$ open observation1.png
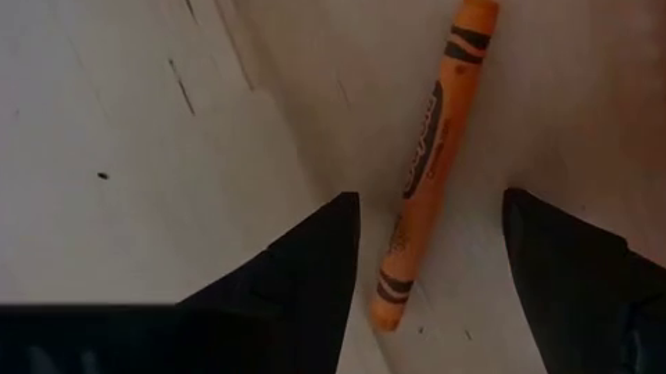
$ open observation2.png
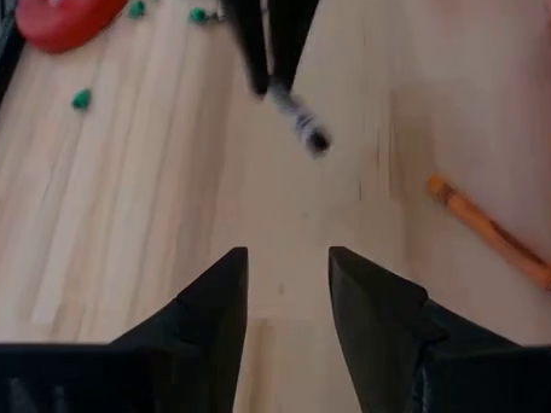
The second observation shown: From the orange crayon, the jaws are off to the left as seen in the photo.
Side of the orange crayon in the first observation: right.
